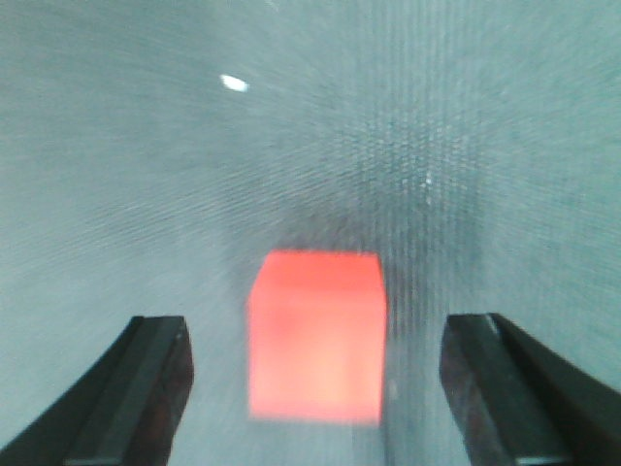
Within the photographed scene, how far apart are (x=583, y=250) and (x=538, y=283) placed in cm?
1.6

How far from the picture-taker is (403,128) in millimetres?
145

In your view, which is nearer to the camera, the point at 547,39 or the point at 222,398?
the point at 547,39

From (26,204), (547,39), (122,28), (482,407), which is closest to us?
(482,407)

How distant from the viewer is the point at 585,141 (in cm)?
13.7

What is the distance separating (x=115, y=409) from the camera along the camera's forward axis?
8.0 cm

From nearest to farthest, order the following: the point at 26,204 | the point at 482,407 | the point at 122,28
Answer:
the point at 482,407
the point at 122,28
the point at 26,204

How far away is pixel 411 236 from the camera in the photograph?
15.4 cm

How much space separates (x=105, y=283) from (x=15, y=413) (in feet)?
0.238

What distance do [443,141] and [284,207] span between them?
54 millimetres

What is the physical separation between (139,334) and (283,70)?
0.086 metres

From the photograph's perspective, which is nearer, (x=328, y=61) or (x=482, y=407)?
(x=482, y=407)

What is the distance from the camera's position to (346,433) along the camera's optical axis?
17.5 centimetres

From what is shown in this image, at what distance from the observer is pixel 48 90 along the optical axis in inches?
6.38

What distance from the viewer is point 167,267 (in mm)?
169

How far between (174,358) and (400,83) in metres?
0.096

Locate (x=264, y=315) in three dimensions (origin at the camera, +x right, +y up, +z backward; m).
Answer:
(-0.013, -0.029, -0.141)

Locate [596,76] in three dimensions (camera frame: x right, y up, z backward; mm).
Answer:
(78, 38, -132)

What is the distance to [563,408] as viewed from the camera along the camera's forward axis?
0.248 ft

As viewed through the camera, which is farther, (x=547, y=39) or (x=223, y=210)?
(x=223, y=210)

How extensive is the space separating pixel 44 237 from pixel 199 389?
8.0 centimetres

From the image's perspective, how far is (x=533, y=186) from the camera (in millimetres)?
144

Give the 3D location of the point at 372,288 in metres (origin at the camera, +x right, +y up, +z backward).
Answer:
(0.018, -0.021, -0.141)
